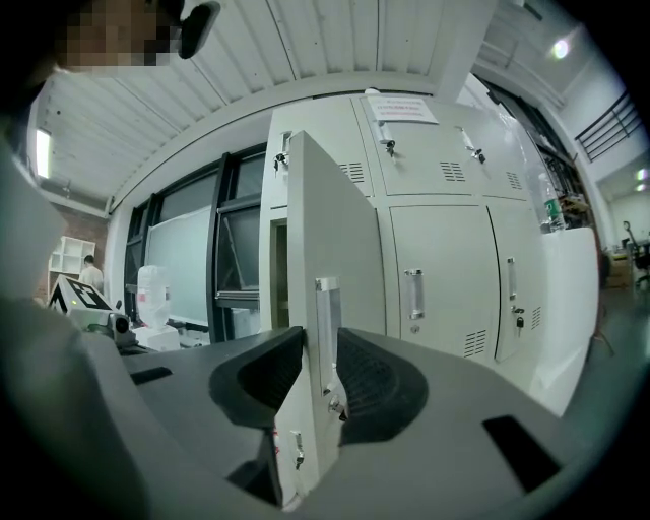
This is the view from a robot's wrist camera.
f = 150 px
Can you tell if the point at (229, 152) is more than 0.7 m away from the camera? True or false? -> True.
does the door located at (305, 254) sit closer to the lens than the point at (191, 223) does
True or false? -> True.
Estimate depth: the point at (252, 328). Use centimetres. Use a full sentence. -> Measured from the camera, the point at (252, 328) is 131.4 cm away.
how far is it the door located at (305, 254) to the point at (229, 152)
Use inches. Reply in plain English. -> Straight-line distance, the door located at (305, 254) to the point at (229, 152): 78.1 in.
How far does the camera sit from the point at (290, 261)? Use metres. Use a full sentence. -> The distance from the camera to the point at (290, 261) is 0.121 m.
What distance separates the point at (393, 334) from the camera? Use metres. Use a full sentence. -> The point at (393, 334) has a depth from the camera of 0.292 m.
